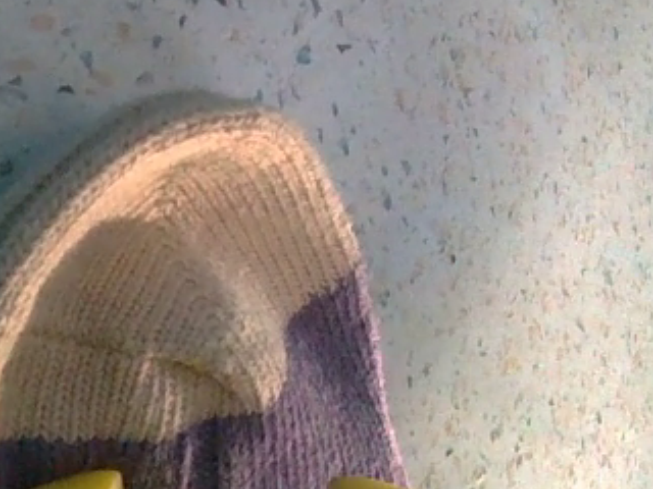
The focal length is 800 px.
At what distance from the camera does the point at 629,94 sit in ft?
0.89

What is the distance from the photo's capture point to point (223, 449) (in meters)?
0.12

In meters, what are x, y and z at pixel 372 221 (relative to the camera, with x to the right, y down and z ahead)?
(0.008, -0.004, 0.152)

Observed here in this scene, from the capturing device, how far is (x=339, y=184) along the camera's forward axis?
144mm

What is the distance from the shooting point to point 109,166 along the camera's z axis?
0.10 meters

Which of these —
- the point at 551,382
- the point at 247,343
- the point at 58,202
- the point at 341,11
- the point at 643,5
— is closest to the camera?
the point at 58,202

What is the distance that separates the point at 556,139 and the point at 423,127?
0.226 feet

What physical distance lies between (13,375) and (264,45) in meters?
0.07

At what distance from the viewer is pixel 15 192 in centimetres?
8.9

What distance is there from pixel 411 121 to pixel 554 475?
10.8 centimetres

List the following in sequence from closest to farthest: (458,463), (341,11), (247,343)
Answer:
(247,343) → (341,11) → (458,463)

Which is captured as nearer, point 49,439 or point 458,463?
point 49,439

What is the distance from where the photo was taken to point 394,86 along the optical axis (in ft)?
0.52

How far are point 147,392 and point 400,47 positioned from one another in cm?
9.1

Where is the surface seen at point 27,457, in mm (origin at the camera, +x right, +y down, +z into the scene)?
(-35, 25, 91)

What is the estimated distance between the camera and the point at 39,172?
9.1 centimetres

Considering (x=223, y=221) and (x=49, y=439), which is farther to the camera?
(x=223, y=221)

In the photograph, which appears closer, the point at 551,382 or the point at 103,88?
the point at 103,88

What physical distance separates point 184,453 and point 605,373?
17.0 cm

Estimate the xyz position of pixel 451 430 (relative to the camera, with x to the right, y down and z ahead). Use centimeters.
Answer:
(2.6, 3.9, 17.5)

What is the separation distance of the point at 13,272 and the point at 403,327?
0.09 meters

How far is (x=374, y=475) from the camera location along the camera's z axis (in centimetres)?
13.8

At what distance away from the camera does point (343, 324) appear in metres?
0.14
